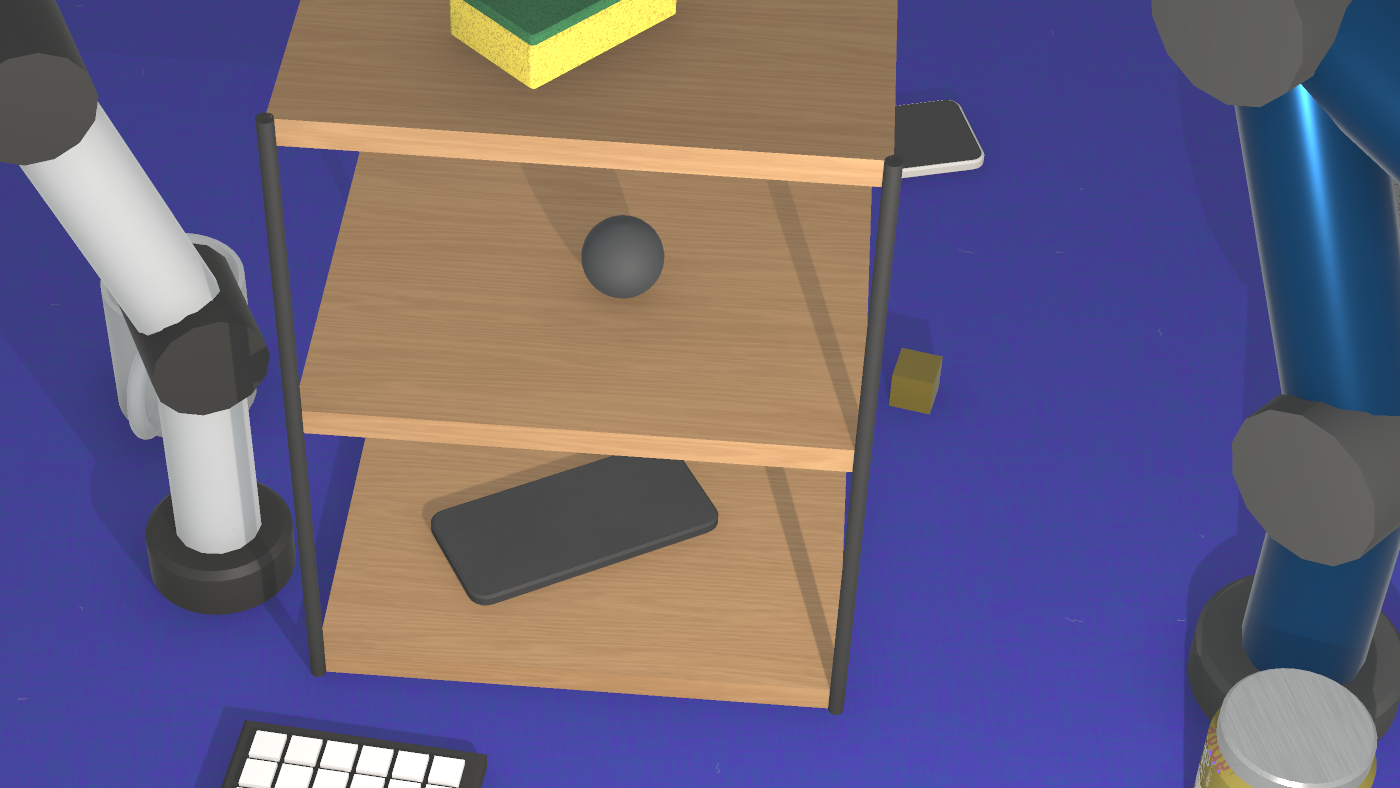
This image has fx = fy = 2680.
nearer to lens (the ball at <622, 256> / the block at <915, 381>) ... the ball
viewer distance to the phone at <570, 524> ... 1.51 m
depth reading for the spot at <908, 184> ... 1.78 m
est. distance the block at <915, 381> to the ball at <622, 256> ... 0.30 m
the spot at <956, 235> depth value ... 1.74 m
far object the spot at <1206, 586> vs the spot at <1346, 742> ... the spot at <1206, 586>
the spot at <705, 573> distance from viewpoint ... 1.50 m
